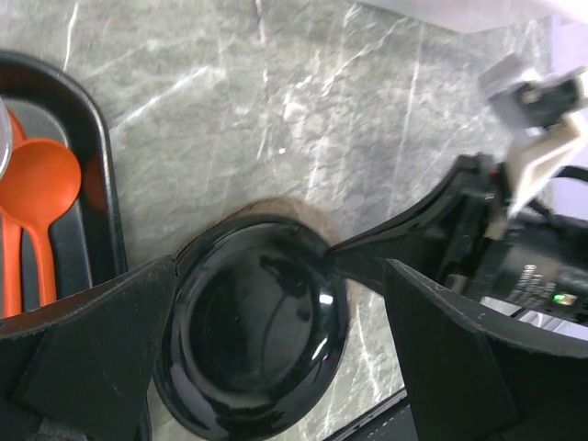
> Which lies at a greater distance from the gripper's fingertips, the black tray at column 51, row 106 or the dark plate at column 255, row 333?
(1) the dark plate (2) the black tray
(2)
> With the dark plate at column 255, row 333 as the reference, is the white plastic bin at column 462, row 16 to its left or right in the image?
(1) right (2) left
(1)
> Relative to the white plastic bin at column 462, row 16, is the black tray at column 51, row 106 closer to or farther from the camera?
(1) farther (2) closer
(2)
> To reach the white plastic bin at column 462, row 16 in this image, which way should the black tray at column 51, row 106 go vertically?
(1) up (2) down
(1)
